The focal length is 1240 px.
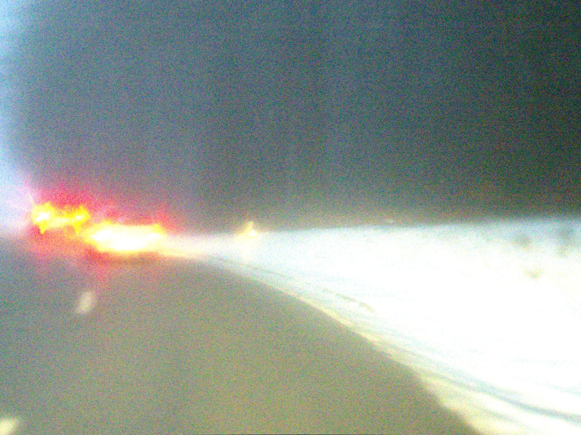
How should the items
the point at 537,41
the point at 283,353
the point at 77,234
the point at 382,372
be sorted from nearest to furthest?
the point at 382,372 < the point at 283,353 < the point at 537,41 < the point at 77,234

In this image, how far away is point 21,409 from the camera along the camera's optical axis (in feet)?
27.8

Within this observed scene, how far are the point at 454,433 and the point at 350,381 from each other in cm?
232

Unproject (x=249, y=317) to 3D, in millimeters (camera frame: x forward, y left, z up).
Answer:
(15028, 497, -1199)

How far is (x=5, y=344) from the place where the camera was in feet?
40.3

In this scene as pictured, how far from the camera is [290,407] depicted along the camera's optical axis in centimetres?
889

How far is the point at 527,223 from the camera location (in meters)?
21.3

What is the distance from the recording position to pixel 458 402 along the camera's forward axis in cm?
912

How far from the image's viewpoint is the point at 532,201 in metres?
24.3

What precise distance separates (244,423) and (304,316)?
26.6ft

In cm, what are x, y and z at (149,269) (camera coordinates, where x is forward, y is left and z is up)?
(2910, 330, -120)

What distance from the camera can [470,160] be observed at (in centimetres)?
2819

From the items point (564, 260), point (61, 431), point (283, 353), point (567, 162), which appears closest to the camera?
point (61, 431)

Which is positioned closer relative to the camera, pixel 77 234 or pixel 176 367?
pixel 176 367

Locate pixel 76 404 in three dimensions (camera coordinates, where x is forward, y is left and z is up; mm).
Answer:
(8883, 1532, -1330)

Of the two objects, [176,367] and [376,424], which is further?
[176,367]

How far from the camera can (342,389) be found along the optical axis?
9.77m

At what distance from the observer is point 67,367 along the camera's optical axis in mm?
10844

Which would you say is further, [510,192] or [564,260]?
[510,192]

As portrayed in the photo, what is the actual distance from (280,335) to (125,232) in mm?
15617

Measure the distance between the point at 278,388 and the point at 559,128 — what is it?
1482 centimetres

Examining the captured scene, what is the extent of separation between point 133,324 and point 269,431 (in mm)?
6929

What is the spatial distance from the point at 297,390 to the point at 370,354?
2.45 meters
